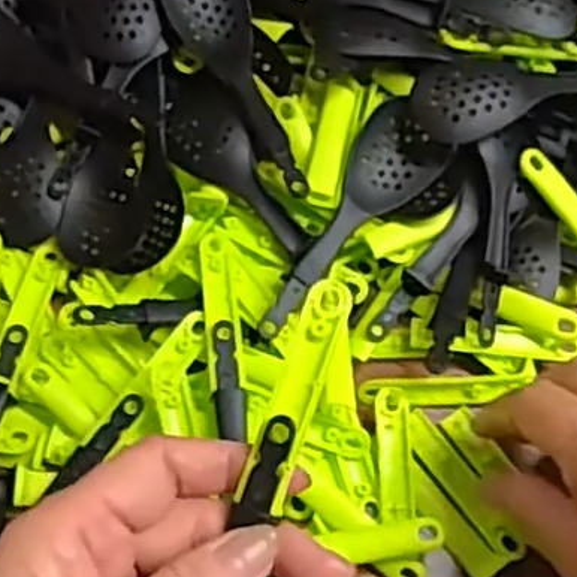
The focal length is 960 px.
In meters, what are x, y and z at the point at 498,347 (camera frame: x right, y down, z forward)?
(0.093, 0.027, 0.424)

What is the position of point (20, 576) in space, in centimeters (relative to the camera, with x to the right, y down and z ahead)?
(-7.3, 7.9, 25.5)

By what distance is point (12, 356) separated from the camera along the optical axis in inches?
16.30

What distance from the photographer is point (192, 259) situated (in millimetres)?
431

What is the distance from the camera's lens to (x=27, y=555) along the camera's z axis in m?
0.259

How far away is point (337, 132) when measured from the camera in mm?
447

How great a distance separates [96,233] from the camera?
0.446 m

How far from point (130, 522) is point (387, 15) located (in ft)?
0.923

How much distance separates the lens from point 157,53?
46.9 cm

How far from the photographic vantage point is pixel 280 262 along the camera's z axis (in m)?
0.438

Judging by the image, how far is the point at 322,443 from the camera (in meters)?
0.406

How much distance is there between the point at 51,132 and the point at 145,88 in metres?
0.050

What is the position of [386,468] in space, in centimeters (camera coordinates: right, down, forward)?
(4.2, 7.7, 40.5)

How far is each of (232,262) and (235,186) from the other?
0.131 feet

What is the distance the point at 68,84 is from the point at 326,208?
0.137 metres

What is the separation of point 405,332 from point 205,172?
11.8 centimetres

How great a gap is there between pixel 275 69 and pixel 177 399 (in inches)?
6.88

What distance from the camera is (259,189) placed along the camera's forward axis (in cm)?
44.3
